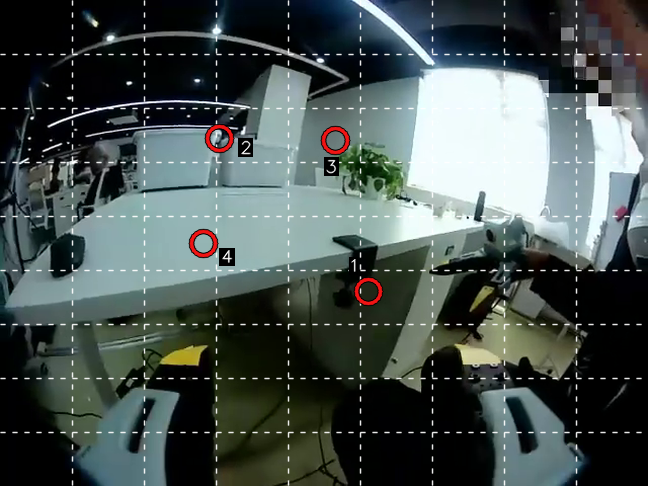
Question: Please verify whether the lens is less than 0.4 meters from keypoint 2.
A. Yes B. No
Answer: B

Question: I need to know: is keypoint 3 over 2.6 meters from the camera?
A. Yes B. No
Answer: A

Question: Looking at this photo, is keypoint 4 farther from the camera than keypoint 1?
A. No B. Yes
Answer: A

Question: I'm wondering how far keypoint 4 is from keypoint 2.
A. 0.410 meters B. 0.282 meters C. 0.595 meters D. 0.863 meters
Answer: D

